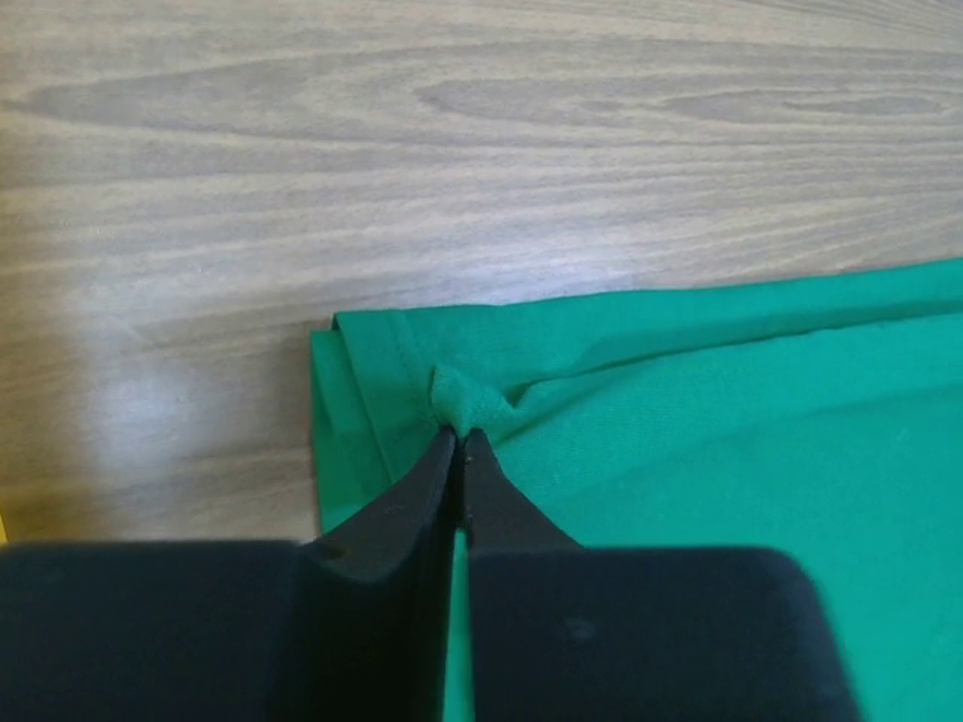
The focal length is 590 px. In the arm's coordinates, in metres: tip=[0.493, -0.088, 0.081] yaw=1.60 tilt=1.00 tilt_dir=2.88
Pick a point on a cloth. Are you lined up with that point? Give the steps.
Cloth: at (784, 414)
Going straight down, the gripper lands at: (414, 426)
Error right in the picture ≈ 0.191 m
Error up in the picture ≈ -0.001 m
Picture right, in the arm's axes = (cos(yaw), sin(yaw)) = (cos(1.60), sin(1.60)) = (-0.029, 1.000)
Picture up, in the arm's axes = (-sin(yaw), cos(yaw)) = (-1.000, -0.029)
Move = error right · picture right + error up · picture up = 0.191 · (-0.029, 1.000) + (-0.001) · (-1.000, -0.029) = (-0.005, 0.191) m
New position = tip + move = (0.493, -0.088) + (-0.005, 0.191) = (0.488, 0.103) m
Length of the move = √((-0.005)² + 0.191²) = 0.191 m
Lined up (within 0.02 m)? 0.191 ≥ 0.02, so no
